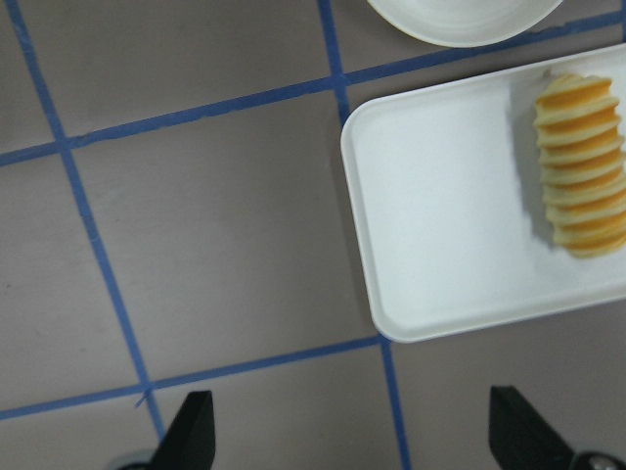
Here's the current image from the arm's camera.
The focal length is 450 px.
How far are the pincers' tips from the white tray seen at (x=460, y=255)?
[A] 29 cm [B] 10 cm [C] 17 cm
A
